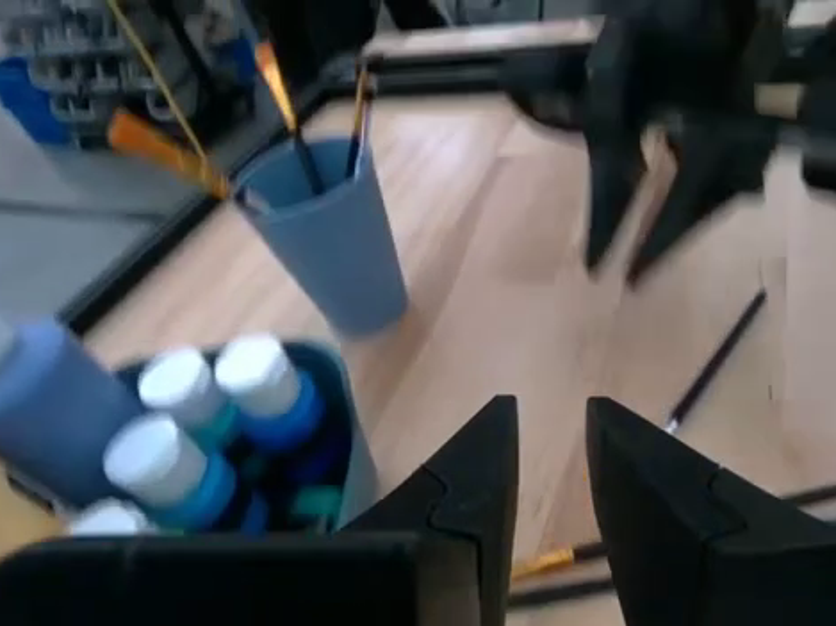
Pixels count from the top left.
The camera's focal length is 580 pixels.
Horizontally, is the cup to the left or right of the gripper in the frame?
A. right
B. left
B. left
After the gripper moves 0.05 meters in its pointing direction, are the fingertips short of the point level with the blue paint bottle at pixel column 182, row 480?
A. No
B. Yes
B. Yes
Along the horizontal axis of the image, is the cup left or right of the blue paint bottle?
A. left
B. right
B. right
From the camera's point of view, does the cup need to move closer or farther to get to the blue paint bottle?
A. farther
B. closer
B. closer
If the goal is to close the gap to the blue paint bottle, should the gripper travel up or down in the image?
A. down
B. up
A. down
Take the cup as the reference point: in the frame, is the blue paint bottle up or down from it?
A. down
B. up
A. down
